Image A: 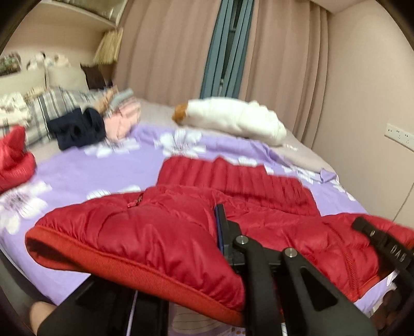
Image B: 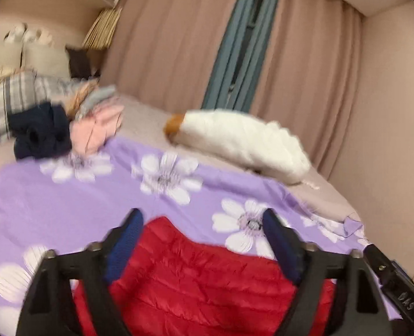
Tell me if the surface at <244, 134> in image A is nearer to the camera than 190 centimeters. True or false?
true

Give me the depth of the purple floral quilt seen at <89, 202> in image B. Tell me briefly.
33.8 centimeters from the camera.

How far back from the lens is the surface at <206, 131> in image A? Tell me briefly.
The surface at <206, 131> in image A sits about 76.2 centimeters away.

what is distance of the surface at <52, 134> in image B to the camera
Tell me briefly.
Maybe 40.4 centimeters.

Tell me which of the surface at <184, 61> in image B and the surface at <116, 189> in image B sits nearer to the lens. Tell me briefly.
I'd say the surface at <116, 189> in image B.

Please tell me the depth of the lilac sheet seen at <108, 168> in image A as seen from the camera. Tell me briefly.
Close to 43.6 centimeters.

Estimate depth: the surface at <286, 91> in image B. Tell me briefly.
Close to 120.4 centimeters.

